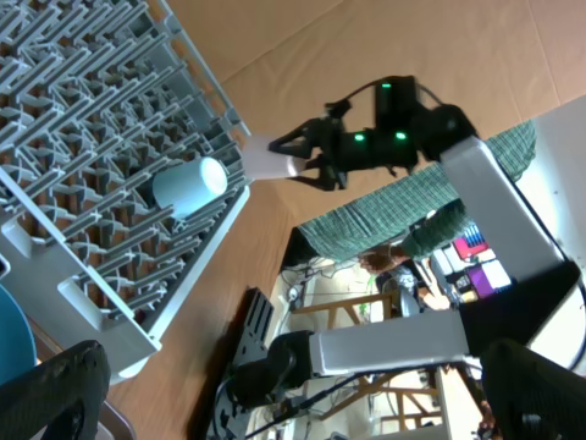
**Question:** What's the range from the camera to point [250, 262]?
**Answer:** 78.9 centimetres

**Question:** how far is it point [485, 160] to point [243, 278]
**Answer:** 46.2 centimetres

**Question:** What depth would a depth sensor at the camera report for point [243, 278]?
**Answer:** 74.6 centimetres

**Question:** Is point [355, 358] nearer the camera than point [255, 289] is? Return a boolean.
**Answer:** True

